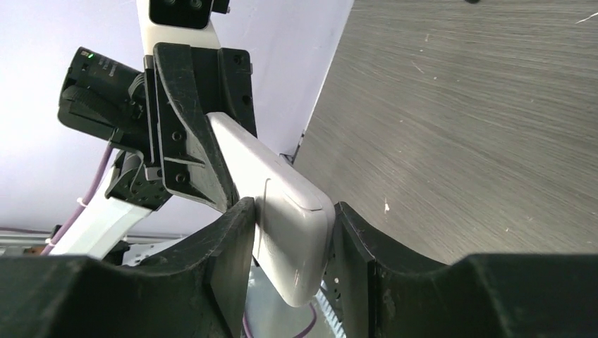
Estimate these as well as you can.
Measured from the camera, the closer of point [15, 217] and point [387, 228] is point [387, 228].
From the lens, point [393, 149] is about 45 cm away.
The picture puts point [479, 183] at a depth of 33 cm.
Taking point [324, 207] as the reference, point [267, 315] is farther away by 62 cm.
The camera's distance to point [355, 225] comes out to 10 cm.
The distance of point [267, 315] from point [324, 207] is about 71 cm.
